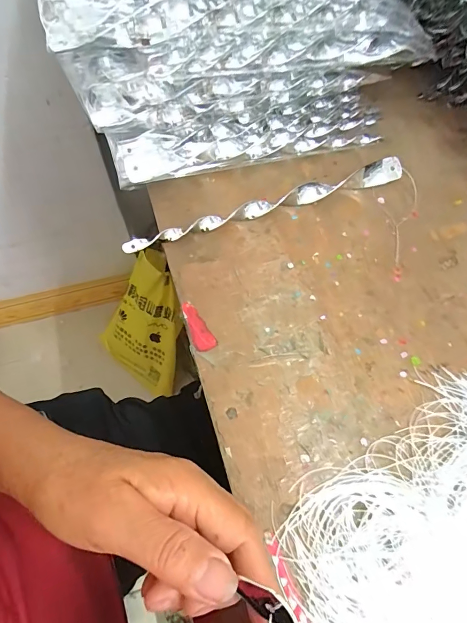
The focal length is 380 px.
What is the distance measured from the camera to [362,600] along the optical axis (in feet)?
0.745

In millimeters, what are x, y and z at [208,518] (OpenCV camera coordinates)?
(-12, 94, 167)

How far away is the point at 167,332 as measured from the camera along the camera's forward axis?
90.8cm

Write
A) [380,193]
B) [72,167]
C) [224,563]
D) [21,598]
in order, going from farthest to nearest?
[72,167], [380,193], [21,598], [224,563]

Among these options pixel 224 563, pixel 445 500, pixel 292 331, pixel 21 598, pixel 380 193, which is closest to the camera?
pixel 224 563

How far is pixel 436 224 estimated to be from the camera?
1.260 ft

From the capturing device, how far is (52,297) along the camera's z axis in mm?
1055

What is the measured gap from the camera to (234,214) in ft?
1.192

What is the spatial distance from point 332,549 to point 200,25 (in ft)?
1.323

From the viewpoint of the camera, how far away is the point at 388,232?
0.377 metres

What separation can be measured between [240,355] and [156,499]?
6.18 inches

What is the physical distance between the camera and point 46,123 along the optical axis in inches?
25.44

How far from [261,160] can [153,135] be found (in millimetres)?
113

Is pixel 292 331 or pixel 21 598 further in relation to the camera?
pixel 292 331

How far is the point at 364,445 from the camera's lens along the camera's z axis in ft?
0.910

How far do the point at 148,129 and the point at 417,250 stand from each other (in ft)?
0.914

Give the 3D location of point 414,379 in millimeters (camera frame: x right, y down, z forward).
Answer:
(145, 55, 305)

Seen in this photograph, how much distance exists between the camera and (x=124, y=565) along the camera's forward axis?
0.390 meters

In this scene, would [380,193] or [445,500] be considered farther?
[380,193]

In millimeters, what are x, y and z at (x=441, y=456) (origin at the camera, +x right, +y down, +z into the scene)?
(151, 106, 275)

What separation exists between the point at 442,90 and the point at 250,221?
315 mm

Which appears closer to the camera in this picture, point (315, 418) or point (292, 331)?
point (315, 418)

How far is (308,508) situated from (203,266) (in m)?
0.215
